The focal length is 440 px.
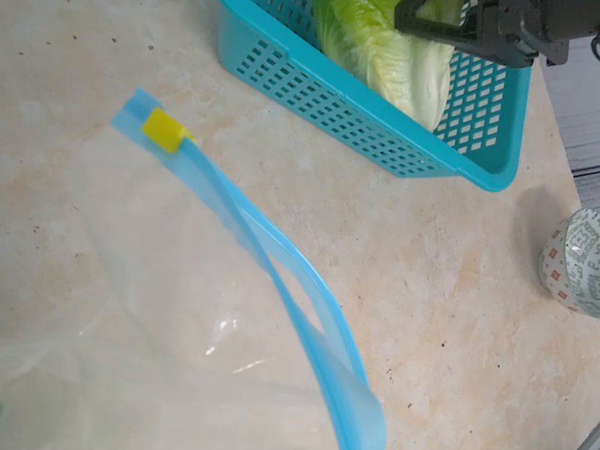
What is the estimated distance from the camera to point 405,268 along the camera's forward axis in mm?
402

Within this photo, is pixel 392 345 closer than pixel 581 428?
Yes

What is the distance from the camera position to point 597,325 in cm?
54.1

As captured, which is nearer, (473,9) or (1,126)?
(473,9)

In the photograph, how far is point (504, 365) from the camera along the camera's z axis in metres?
0.444

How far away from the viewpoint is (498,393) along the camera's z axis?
432 millimetres

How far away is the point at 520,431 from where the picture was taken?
0.439 m

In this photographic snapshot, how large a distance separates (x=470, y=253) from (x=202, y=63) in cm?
30.5

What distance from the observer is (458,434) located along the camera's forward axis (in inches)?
15.66

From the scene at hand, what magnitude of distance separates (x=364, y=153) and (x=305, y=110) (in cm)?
6.6

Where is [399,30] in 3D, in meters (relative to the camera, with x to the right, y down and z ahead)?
(0.067, -0.118, 0.297)

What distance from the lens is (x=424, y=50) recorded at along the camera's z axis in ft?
1.039

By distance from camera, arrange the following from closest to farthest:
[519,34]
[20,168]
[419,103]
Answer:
1. [519,34]
2. [20,168]
3. [419,103]

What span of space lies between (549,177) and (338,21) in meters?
0.380

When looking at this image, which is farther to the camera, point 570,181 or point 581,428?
point 570,181

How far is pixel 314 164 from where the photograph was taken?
375 mm

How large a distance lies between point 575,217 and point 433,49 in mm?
287

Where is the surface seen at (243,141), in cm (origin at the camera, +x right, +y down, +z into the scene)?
(-4.1, -5.8, 34.7)

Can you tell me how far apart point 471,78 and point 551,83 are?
268 mm

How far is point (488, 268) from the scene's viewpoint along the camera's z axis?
17.98 inches

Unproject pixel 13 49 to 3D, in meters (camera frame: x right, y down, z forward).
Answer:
(-0.168, -0.095, 0.288)

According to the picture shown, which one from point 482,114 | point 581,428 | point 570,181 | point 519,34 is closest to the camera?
point 519,34

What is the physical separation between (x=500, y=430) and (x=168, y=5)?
466mm
